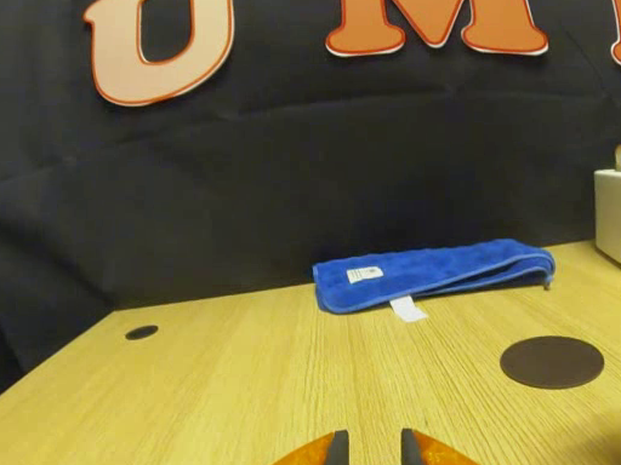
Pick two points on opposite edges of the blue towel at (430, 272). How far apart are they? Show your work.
Physical size ≈ 34.6 cm
Opposite edges: (316, 289), (550, 255)
Size in the image = sqrt((550 - 316)^2 + (289 - 255)^2) = 236 px
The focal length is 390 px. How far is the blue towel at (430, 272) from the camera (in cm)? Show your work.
Depth = focal length * physical size / size in the image = 390 * 34.6 / 236 = 57.2 cm
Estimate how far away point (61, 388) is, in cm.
35.1
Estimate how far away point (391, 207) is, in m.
0.598
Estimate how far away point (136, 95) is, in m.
0.488
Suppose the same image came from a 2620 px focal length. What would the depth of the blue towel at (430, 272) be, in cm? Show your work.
Depth = focal length * physical size / size in the image = 2620 * 34.6 / 236 = 384.1 cm
